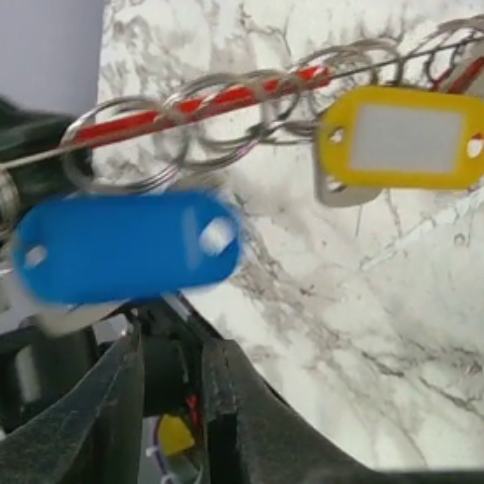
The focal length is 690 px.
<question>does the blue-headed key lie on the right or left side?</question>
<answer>left</answer>
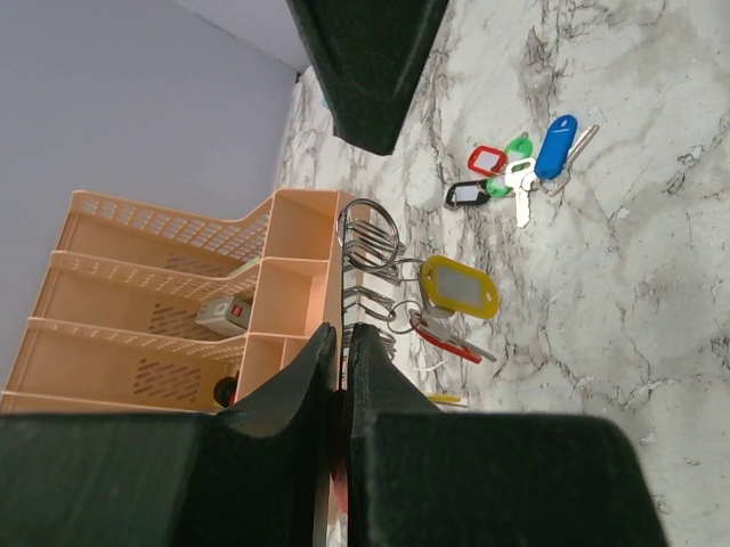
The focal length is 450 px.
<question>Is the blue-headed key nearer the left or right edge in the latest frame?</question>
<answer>right</answer>
